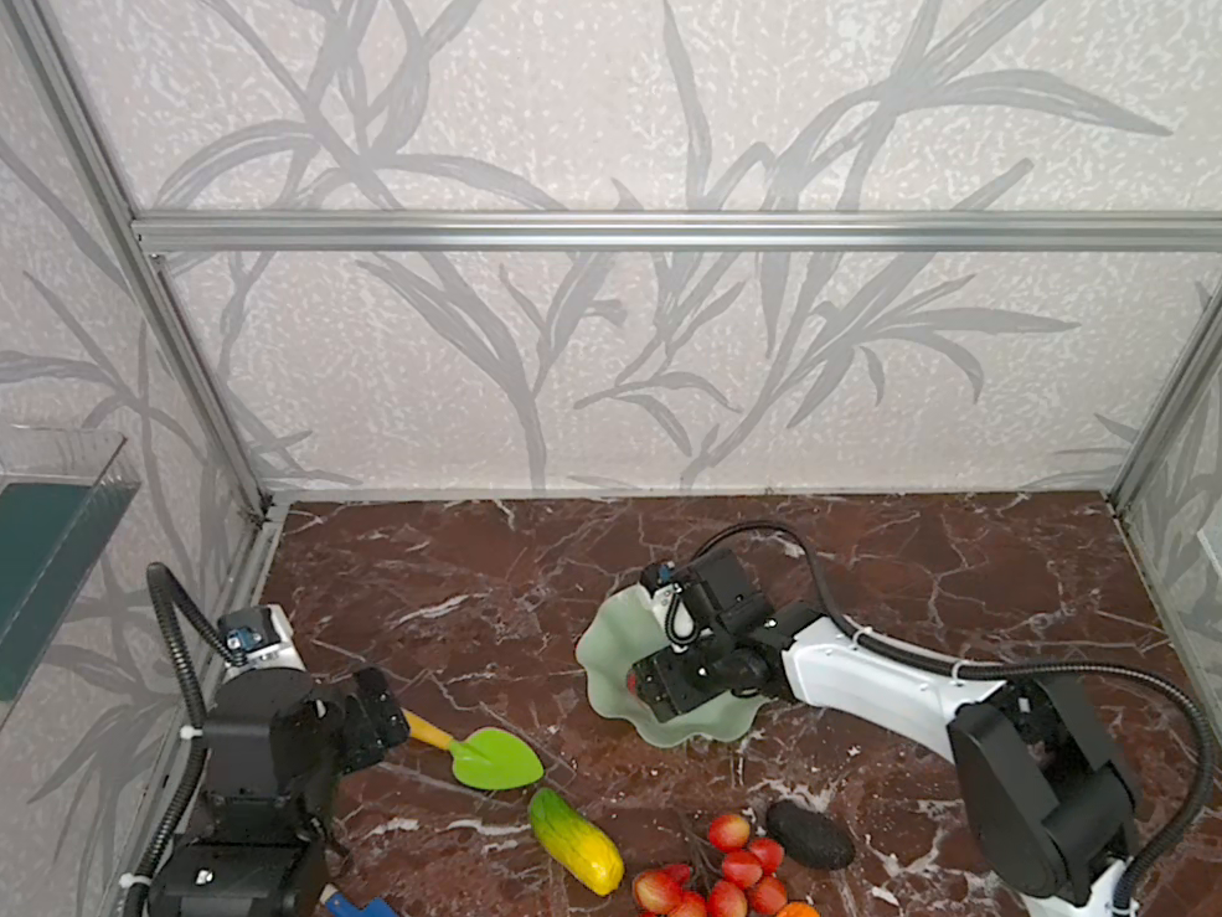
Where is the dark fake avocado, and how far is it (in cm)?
(813, 838), 88.3 cm
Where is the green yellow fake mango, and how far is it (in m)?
(578, 846), 0.882 m
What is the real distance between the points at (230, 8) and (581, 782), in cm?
80.1
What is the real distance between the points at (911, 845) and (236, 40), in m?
1.00
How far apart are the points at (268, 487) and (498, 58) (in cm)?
65.7
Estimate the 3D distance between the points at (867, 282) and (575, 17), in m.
0.42
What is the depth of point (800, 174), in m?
0.94
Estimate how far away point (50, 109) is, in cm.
84.4
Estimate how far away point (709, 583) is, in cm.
79.4
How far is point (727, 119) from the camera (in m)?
0.90
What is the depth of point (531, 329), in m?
1.09
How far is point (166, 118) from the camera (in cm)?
88.8
